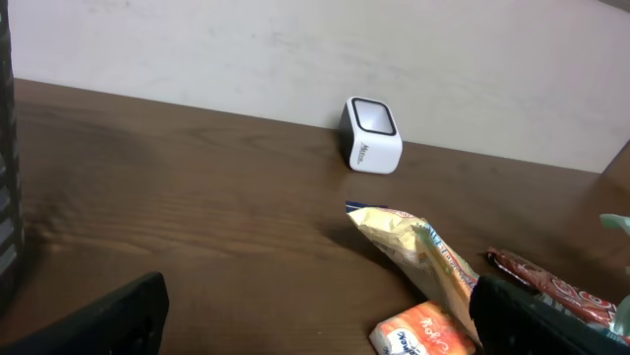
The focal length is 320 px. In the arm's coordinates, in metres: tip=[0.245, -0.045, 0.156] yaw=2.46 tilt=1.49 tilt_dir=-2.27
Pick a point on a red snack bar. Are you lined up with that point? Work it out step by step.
Red snack bar: at (592, 309)
Going straight down, the gripper lands: below the image
Offset right in the image: about 0.363 m
Offset up in the image: about 0.170 m
Image right, in the arm's axes = (cos(yaw), sin(yaw)) = (cos(2.46), sin(2.46)) = (-0.777, 0.630)
Image up, in the arm's axes = (-sin(yaw), cos(yaw)) = (-0.630, -0.777)
Move = offset right * image right + offset up * image up = 0.363 * (-0.777, 0.630) + 0.170 * (-0.630, -0.777) = (-0.389, 0.097) m
New position = tip + move = (0.245, -0.045) + (-0.389, 0.097) = (-0.144, 0.052) m
Distance to move = sqrt((-0.389)^2 + 0.097^2) = 0.401 m
Lined up (within 0.02 m)? 0.401 >= 0.02, so no
